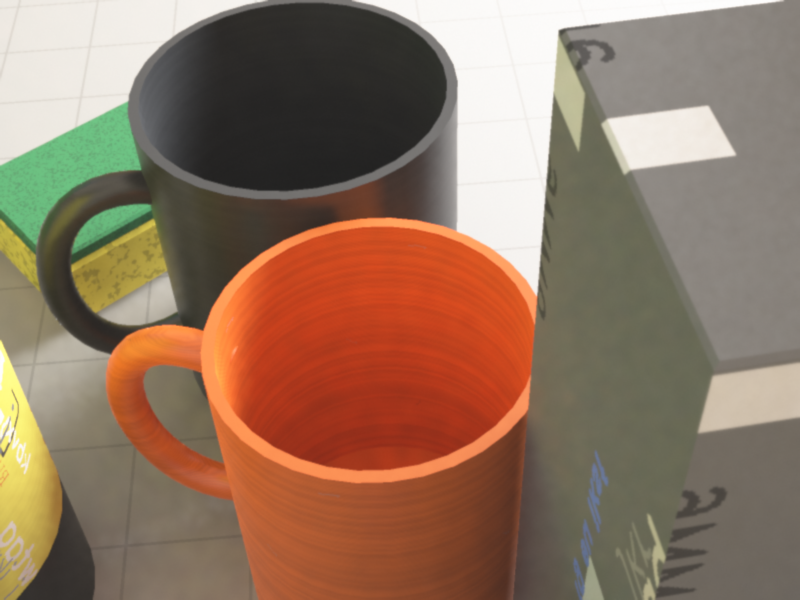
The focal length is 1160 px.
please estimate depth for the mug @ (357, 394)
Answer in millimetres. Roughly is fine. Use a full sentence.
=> From the viewpoint of this photo, the mug @ (357, 394) is 342 millimeters away.
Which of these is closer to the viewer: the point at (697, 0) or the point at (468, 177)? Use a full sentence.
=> In this photo, of the point at (697, 0) and the point at (468, 177), the one closer to the camera is the point at (468, 177).
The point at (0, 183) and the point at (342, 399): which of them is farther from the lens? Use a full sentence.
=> Comparing how far the point at (0, 183) and the point at (342, 399) are from the camera, the farther is the point at (0, 183).
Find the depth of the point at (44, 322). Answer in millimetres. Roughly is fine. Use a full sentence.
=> By my estimate, the point at (44, 322) is 409 millimeters from the camera.
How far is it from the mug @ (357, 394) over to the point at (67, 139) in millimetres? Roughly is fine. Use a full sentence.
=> The 3D distance between the mug @ (357, 394) and the point at (67, 139) comes to 163 millimeters.
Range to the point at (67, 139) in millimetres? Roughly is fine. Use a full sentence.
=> The z-distance from the camera to the point at (67, 139) is 426 millimeters.
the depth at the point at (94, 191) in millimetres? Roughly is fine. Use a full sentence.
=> The scene depth at the point at (94, 191) is 318 millimeters.
